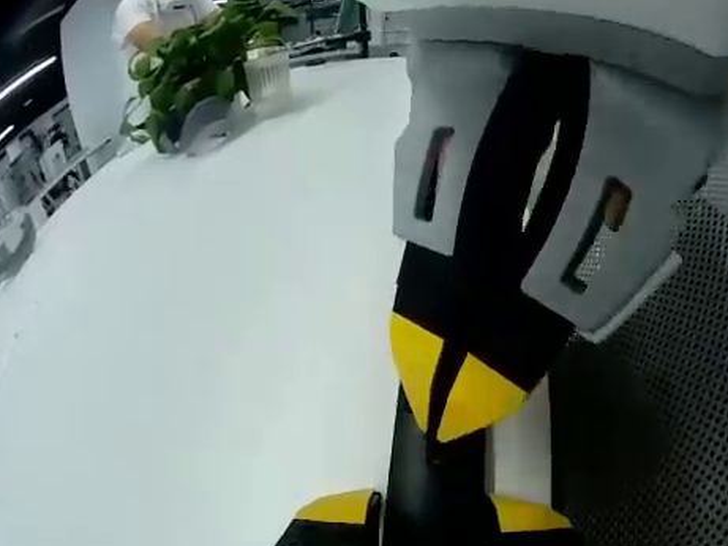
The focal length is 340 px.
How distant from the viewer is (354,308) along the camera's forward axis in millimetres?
190

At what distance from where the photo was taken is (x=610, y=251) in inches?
2.22

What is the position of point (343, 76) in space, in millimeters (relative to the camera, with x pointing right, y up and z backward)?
(-90, 583, -868)

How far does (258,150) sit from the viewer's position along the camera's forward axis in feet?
1.41

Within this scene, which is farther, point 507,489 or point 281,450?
point 281,450

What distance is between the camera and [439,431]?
0.11 m

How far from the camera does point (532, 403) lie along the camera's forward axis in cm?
13.1

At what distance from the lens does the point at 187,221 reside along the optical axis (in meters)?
0.31

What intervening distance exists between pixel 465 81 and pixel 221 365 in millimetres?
176

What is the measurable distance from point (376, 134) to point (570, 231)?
0.38 metres

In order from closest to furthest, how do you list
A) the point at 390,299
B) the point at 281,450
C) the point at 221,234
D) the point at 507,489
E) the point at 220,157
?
the point at 507,489, the point at 281,450, the point at 390,299, the point at 221,234, the point at 220,157

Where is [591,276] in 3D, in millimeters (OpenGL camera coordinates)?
(49, 1, -61)

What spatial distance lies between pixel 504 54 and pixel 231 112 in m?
0.60

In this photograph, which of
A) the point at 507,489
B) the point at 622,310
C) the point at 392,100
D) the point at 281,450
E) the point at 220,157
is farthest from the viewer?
the point at 392,100

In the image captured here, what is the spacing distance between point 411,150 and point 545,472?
0.442 ft

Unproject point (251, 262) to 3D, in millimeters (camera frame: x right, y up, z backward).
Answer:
(-83, 10, -238)

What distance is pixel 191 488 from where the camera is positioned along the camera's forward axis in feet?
0.40

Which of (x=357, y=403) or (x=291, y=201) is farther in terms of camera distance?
(x=291, y=201)

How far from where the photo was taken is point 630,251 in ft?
0.17

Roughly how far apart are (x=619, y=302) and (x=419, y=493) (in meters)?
0.10

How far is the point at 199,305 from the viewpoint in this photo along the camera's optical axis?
214 mm

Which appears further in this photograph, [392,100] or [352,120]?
[392,100]

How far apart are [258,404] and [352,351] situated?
0.186ft
